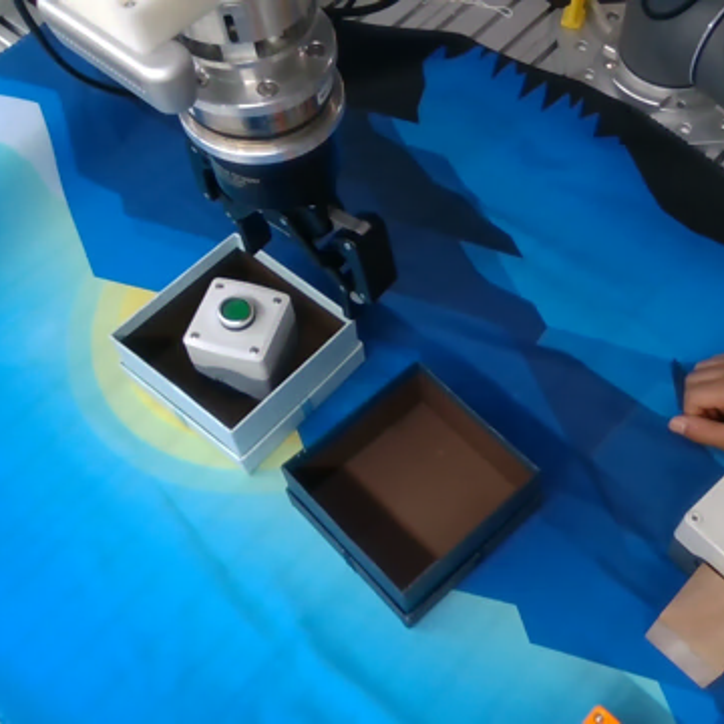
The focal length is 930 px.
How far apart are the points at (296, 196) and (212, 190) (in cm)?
11.6
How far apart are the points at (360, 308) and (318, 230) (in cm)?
7.3
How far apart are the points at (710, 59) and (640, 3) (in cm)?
9.6
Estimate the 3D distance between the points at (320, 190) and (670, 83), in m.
0.57
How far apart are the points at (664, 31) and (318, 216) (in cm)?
53.3
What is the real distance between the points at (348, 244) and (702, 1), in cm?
53.7
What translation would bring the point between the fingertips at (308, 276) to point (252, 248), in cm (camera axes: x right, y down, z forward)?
-4.0, -2.0, 0.4
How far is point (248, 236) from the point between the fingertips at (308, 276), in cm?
4.9
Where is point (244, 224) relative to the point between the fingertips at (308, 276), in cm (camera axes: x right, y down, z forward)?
-4.0, -3.3, -1.8
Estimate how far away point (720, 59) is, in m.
0.89
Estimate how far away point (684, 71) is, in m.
0.94
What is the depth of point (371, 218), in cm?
53.8
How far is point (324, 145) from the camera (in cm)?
51.0
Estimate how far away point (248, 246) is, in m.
0.64
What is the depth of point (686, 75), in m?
0.94
